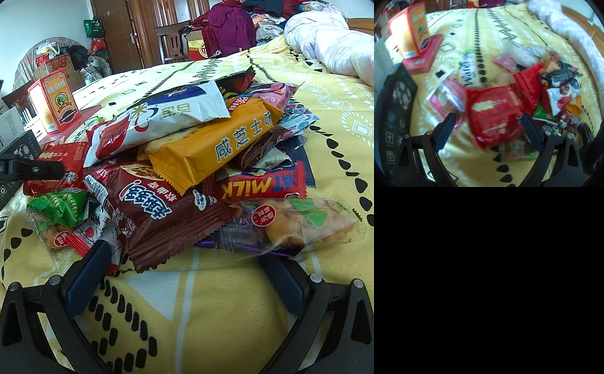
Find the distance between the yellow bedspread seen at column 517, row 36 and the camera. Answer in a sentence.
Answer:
The image puts the yellow bedspread seen at column 517, row 36 at a depth of 303 millimeters.
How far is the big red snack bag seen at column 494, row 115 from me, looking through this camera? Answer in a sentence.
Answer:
In camera coordinates, the big red snack bag seen at column 494, row 115 has a depth of 93 millimeters.
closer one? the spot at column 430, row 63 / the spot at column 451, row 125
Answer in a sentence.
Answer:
In this photo, of the spot at column 430, row 63 and the spot at column 451, row 125, the one closer to the camera is the spot at column 451, row 125.
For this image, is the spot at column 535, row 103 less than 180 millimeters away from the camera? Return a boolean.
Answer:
true
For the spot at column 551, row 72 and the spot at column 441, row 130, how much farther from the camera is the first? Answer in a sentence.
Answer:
The spot at column 551, row 72 sits deeper in the scene than the spot at column 441, row 130, by 60 millimeters.
